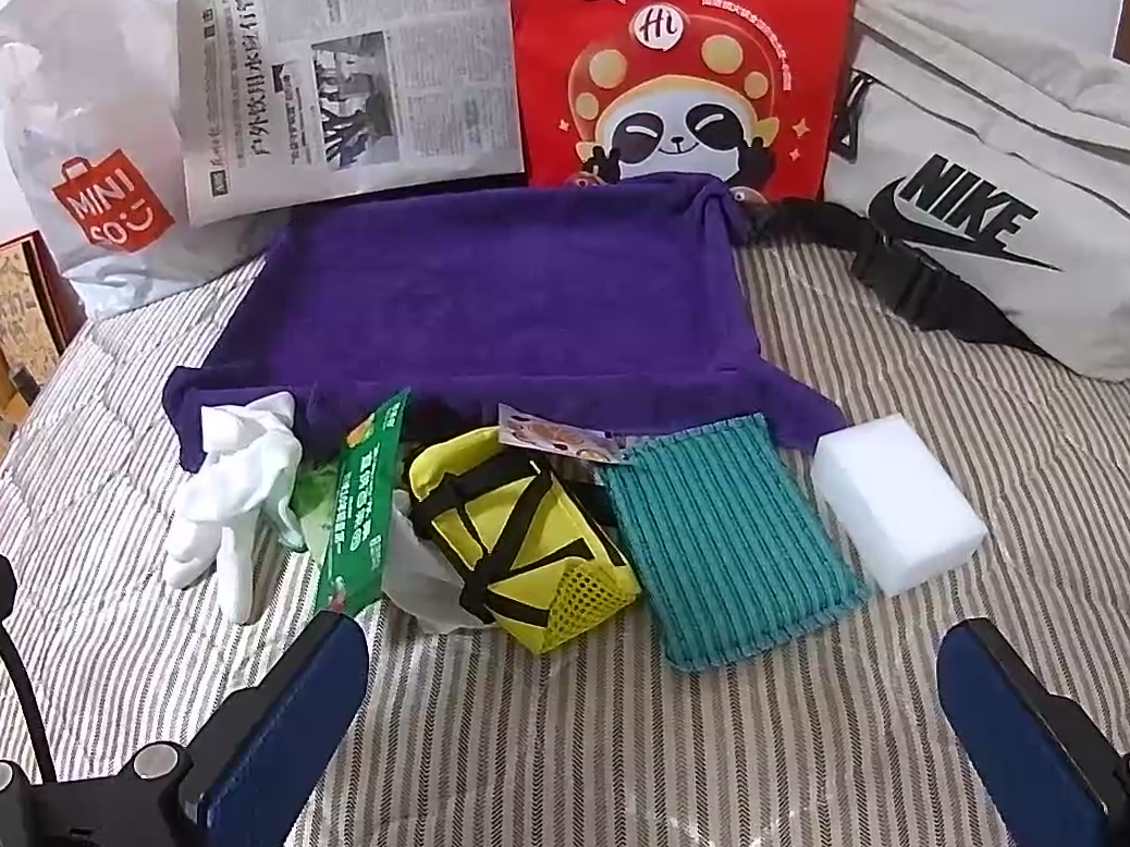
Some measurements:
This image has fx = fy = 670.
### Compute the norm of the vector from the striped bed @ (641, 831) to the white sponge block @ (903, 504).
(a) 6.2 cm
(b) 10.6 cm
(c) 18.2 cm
c

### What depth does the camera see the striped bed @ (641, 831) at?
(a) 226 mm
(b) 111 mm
a

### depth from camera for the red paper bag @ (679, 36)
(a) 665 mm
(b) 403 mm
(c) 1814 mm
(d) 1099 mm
b

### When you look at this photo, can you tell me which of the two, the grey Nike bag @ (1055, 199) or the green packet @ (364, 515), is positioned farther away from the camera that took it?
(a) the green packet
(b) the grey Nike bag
b

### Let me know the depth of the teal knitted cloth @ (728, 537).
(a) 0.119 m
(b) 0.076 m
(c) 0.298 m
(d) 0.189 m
c

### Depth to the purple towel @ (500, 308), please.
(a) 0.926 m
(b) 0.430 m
b

